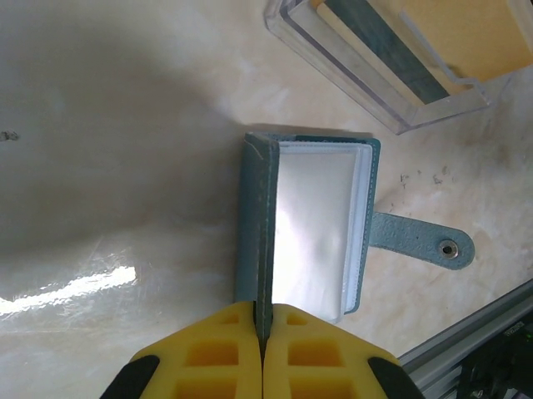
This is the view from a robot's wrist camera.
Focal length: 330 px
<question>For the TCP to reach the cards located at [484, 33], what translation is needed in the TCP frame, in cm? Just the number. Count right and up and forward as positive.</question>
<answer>[8.9, 7.6, 7.9]</answer>
